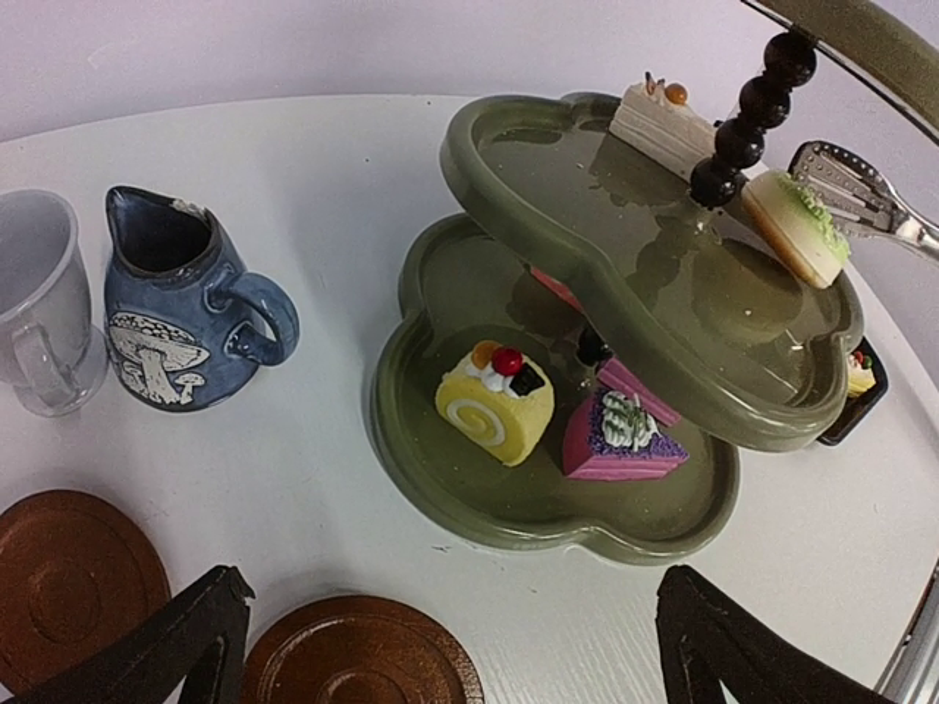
[request] How would the gripper need to translate, in its own coordinates, for its tips to touch the brown saucer at (344, 649)? A rough figure will do. Reply in plain English.
[reply] Relative to the gripper's fingertips, the brown saucer at (344, 649) is positioned 5 cm to the left, 11 cm down and 5 cm forward.
